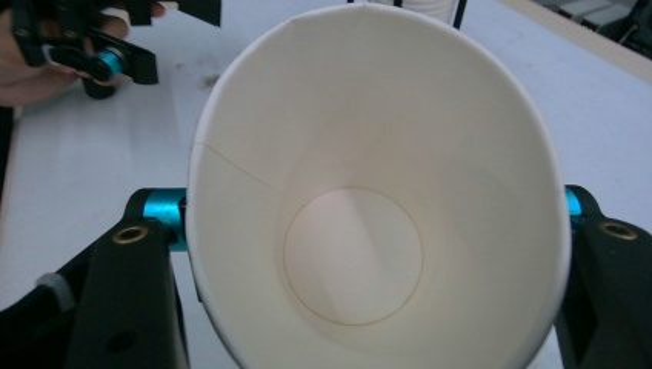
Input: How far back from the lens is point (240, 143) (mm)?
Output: 87 mm
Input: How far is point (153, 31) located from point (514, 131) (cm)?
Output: 42.1 cm
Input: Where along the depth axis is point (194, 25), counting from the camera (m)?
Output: 0.385 m
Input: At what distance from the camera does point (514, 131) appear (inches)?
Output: 3.2 in
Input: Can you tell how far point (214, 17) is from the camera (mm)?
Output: 281 mm
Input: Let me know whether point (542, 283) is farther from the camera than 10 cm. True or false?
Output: false
